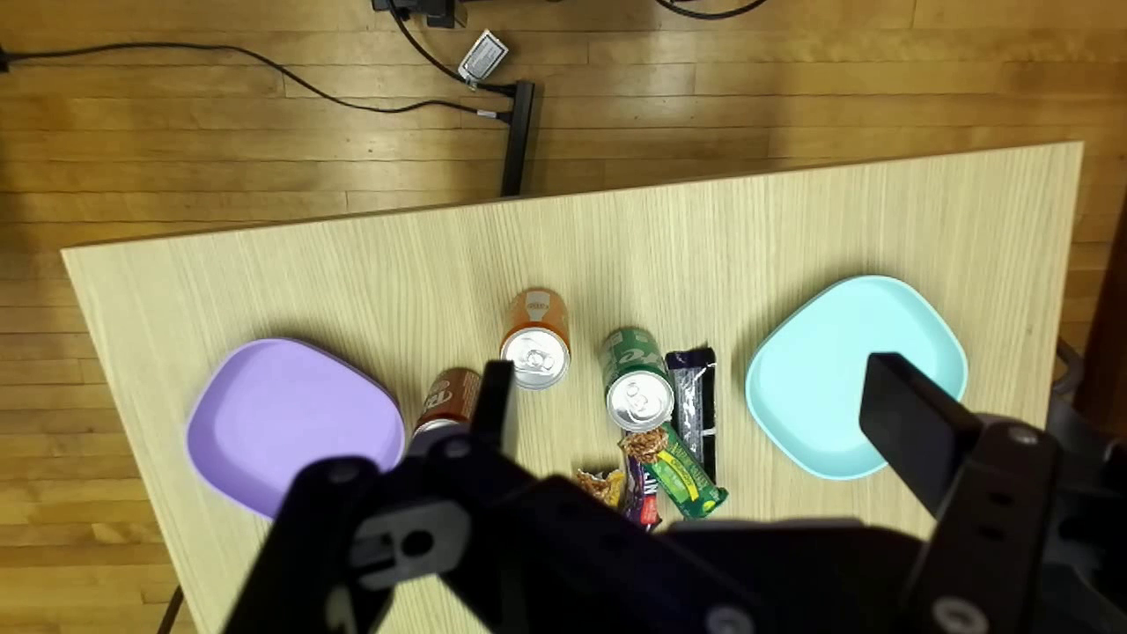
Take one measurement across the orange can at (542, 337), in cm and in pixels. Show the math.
Real span: about 5.1 cm
Edges: (503, 340), (568, 336)
Span in the image = sqrt((568 - 503)^2 + (340 - 336)^2) = 65 px
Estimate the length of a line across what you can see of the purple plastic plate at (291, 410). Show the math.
Real span: about 17.5 cm
Edges: (251, 509), (340, 361)
Span in the image = sqrt((340 - 251)^2 + (509 - 361)^2) = 173 px
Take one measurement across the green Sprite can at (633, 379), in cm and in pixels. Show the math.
Real span: about 5.0 cm
Edges: (605, 384), (667, 374)
Span in the image = sqrt((667 - 605)^2 + (384 - 374)^2) = 63 px
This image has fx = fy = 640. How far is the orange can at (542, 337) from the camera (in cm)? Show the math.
Distance = focal length * real span / span in the image = 640 * 5.1 / 65 = 50.2 cm
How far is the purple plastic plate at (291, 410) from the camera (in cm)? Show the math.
Distance = focal length * real span / span in the image = 640 * 17.5 / 173 = 64.7 cm
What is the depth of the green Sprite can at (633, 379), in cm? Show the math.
Distance = focal length * real span / span in the image = 640 * 5.0 / 63 = 50.8 cm
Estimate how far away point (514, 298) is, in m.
0.59
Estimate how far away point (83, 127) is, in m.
1.23
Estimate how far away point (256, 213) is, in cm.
129.0
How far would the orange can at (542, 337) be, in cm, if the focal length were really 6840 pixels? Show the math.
Distance = focal length * real span / span in the image = 6840 * 5.1 / 65 = 536.7 cm
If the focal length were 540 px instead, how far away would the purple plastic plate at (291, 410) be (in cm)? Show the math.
Distance = focal length * real span / span in the image = 540 * 17.5 / 173 = 54.6 cm
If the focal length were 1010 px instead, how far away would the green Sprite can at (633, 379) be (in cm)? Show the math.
Distance = focal length * real span / span in the image = 1010 * 5.0 / 63 = 80.2 cm
